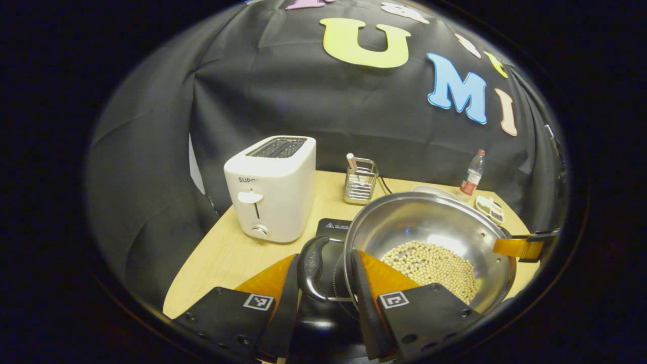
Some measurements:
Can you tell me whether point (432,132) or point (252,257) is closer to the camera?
Weighing point (432,132) against point (252,257) for camera distance, the nearer is point (252,257).
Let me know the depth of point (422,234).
Point (422,234) appears at a camera distance of 8.8 inches.
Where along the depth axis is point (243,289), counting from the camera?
Relative to the camera, point (243,289) sits at a depth of 2.7 inches.
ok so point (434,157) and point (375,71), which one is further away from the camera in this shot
Ranking point (434,157) and point (375,71) by depth, the farther comes out as point (434,157).
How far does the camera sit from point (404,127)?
The camera sees point (404,127) at a depth of 19.8 inches.
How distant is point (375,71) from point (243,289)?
The actual distance between point (243,289) and point (375,71) is close to 25.8 inches.
